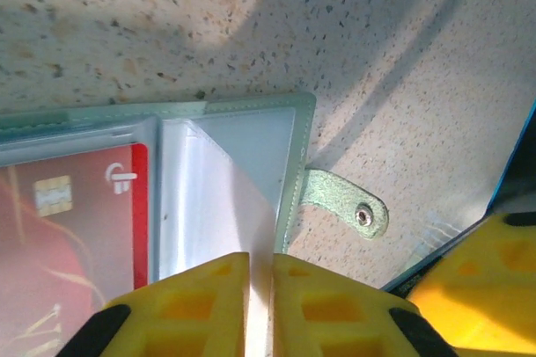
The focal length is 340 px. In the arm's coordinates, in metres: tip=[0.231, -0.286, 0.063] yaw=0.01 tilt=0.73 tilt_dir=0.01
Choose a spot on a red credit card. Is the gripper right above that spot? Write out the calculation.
Red credit card: pixel (59, 222)
Spot straight below the gripper: (178, 199)
Error right in the image ≈ -0.037 m
Error up in the image ≈ 0.012 m (as if seen from straight overhead; perspective puts the point's pixel below the landing spot)
Image right, in the arm's axes = (cos(yaw), sin(yaw)) = (cos(0.01), sin(0.01)) = (1.000, 0.010)
Image up, in the arm's axes = (-sin(yaw), cos(yaw)) = (-0.010, 1.000)
Move = error right · image right + error up · image up = -0.037 · (1.000, 0.010) + 0.012 · (-0.010, 1.000) = (-0.037, 0.012) m
Goal = tip + move = (0.231, -0.286) + (-0.037, 0.012) = (0.194, -0.274) m
Length of the move = √((-0.037)² + 0.012²) = 0.039 m
Lined up (within 0.02 m)? 0.039 ≥ 0.02, so no
